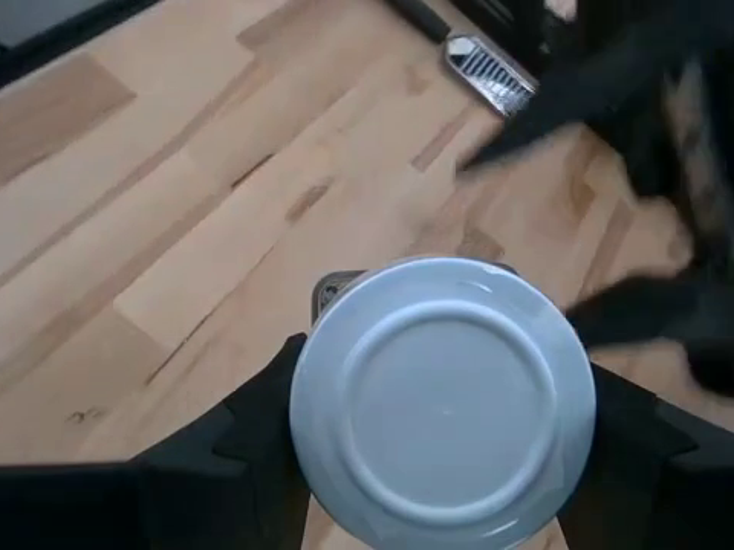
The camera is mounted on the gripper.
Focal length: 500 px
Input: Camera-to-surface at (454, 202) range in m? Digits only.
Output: 0.39
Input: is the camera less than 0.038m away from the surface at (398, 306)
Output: No.
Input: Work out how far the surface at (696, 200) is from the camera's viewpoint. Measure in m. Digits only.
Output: 0.16
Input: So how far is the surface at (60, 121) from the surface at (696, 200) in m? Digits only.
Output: 0.34
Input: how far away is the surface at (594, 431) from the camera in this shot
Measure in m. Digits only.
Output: 0.07
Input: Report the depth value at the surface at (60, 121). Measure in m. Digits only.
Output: 0.31
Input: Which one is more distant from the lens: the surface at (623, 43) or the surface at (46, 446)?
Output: surface at (46, 446)
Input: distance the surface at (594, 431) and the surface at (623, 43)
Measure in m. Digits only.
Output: 0.11
